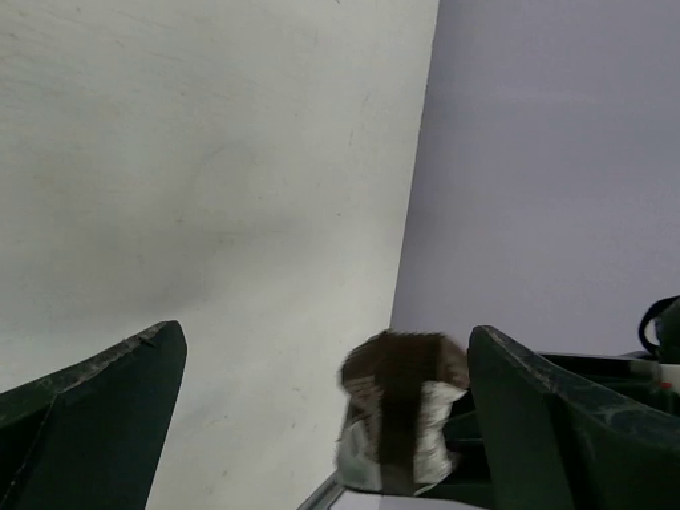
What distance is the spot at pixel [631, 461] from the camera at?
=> 64mm.
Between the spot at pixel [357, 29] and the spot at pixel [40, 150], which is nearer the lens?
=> The spot at pixel [40, 150].
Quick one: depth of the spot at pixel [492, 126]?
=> 652mm.
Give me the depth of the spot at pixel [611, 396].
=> 90mm.
